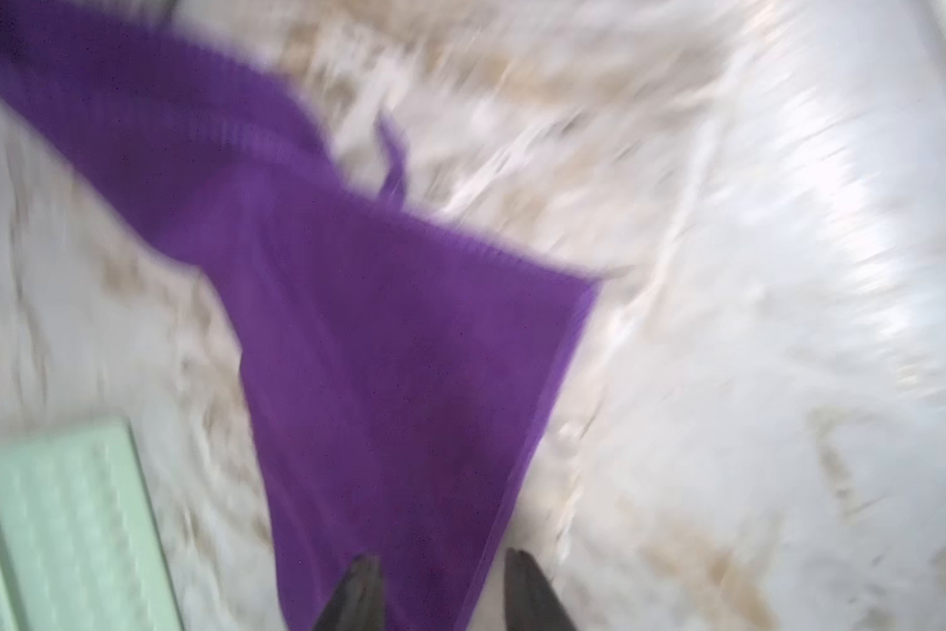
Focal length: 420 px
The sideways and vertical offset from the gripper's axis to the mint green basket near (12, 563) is 228 millimeters left and 114 millimeters down.
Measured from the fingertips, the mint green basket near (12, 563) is 268 millimeters away.
